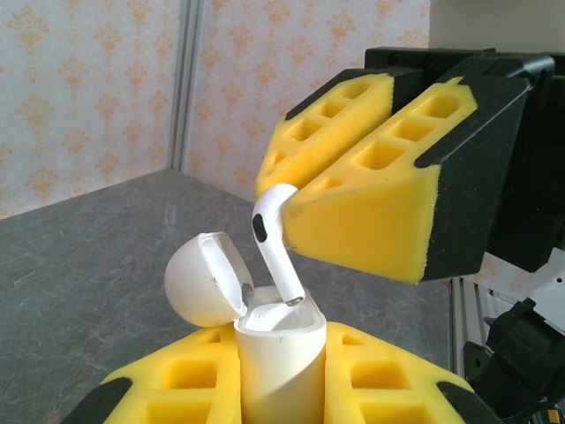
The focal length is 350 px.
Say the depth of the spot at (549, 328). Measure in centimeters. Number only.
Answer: 36.5
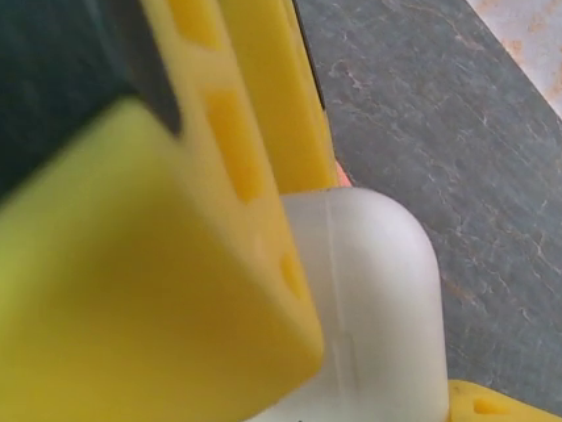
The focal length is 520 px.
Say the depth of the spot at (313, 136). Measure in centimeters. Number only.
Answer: 11.0
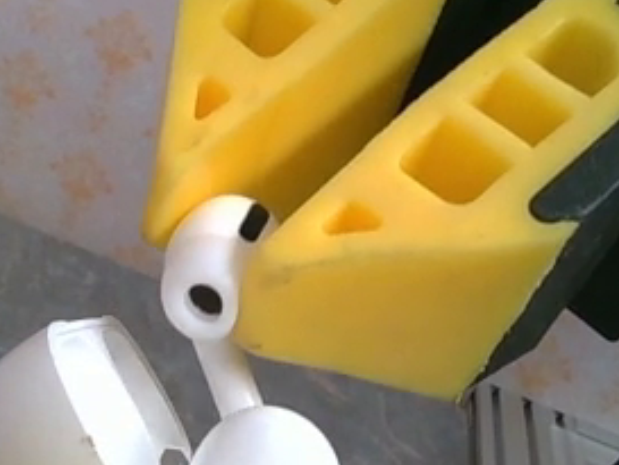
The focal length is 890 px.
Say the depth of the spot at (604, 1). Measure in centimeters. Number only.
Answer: 12.0
